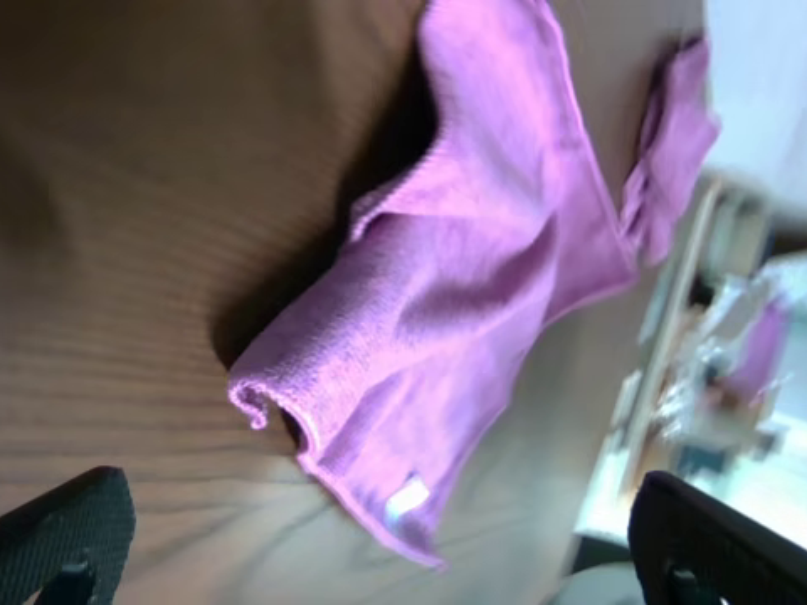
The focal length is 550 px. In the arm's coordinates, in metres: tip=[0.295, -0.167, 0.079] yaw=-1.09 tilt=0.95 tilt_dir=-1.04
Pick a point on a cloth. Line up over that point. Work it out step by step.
Cloth: pixel (490, 244)
Spot straight below the gripper: (94, 348)
Gap right in the picture ≈ 0.224 m
Gap up in the picture ≈ -0.027 m (measured in the arm's xy plane; from this camera angle, the point appears above the landing spot)
Picture right, in the arm's axes = (cos(yaw), sin(yaw)) = (cos(-1.09), sin(-1.09)) = (0.462, -0.887)
Picture up, in the arm's axes = (-sin(yaw), cos(yaw)) = (0.887, 0.462)
Move = gap right × picture right + gap up × picture up = 0.224 × (0.462, -0.887) + (-0.027) × (0.887, 0.462) = (0.080, -0.211) m
Target = tip + move = (0.295, -0.167) + (0.080, -0.211) = (0.375, -0.378) m
Length of the move = √(0.080² + (-0.211)²) = 0.226 m
Lined up before moving (within 0.02 m)? 0.226 ≥ 0.02, so no
